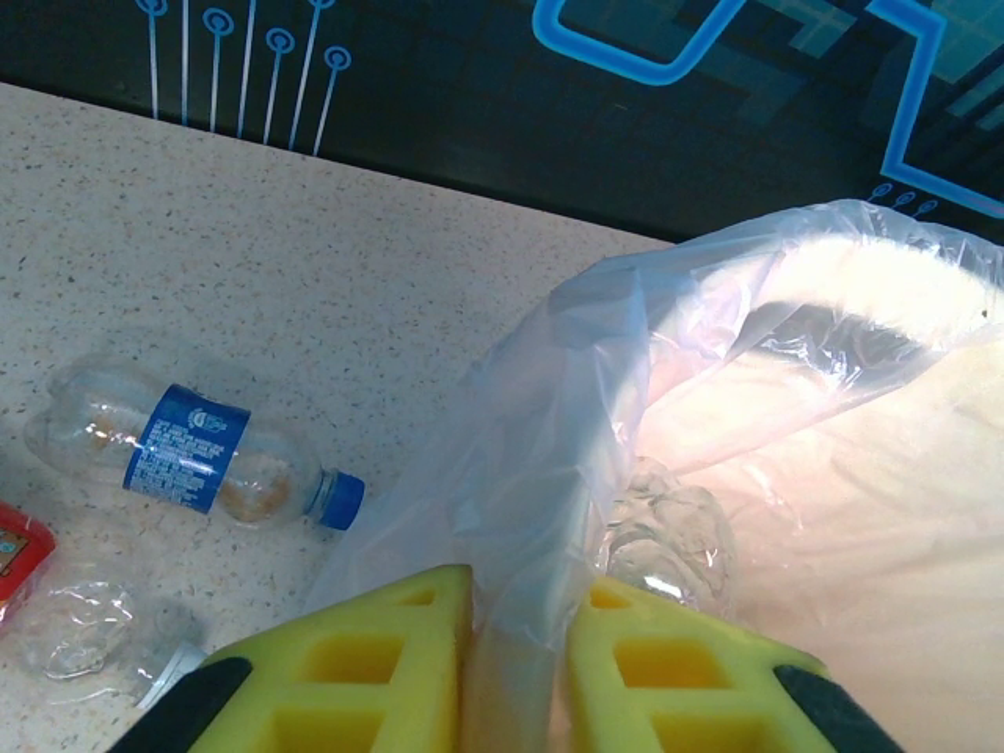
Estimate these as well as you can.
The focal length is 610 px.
<question>Please, the length of the bottle at x=120, y=427 in centimeters?</question>
<answer>15.6 centimetres</answer>
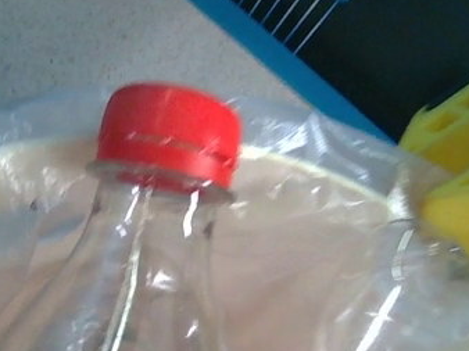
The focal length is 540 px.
<question>Please, the length of the red cap at x=172, y=128 in centimeters?</question>
<answer>2.9 centimetres</answer>
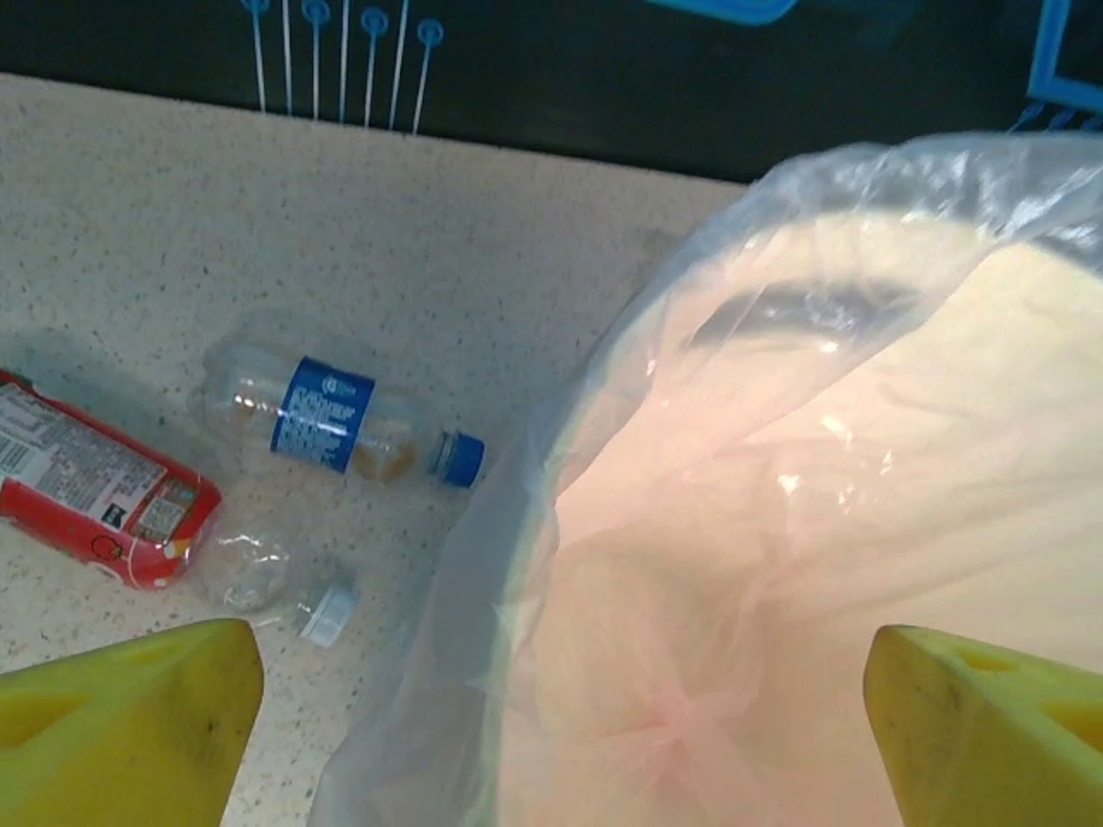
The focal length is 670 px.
<question>Please, the length of the blue-labelled bottle at x=312, y=412 in centimeters?</question>
<answer>15.6 centimetres</answer>
